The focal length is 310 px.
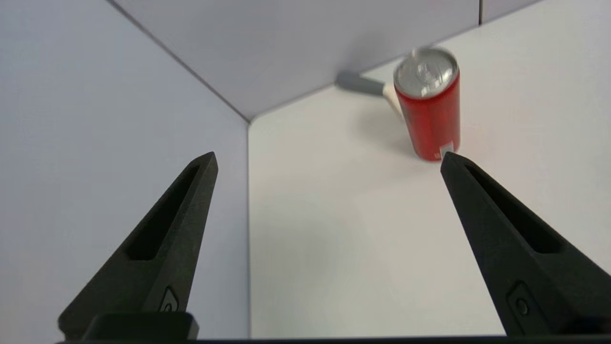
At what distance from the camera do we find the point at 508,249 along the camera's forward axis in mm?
83

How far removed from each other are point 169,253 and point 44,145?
26.5cm

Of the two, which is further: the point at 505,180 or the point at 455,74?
the point at 505,180

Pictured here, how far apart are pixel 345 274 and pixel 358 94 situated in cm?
28.0

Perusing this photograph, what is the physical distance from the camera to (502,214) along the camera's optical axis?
3.43 inches

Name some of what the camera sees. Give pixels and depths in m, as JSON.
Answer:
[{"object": "red can", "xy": [429, 104], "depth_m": 0.282}]

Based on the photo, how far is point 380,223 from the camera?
40.1 cm

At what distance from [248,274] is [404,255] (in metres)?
0.224

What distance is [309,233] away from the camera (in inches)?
17.39

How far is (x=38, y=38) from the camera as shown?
276 millimetres

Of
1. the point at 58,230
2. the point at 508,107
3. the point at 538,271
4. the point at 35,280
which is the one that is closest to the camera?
the point at 538,271

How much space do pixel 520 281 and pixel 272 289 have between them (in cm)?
39.4

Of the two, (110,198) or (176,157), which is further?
(176,157)

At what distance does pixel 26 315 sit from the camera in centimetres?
21.9

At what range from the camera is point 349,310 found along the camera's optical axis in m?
0.376

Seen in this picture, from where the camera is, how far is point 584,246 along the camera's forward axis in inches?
11.86

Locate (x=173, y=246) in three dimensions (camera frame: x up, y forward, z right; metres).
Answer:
(-0.018, 0.080, -0.035)

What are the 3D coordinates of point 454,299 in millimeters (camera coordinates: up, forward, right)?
(-134, 332, 156)
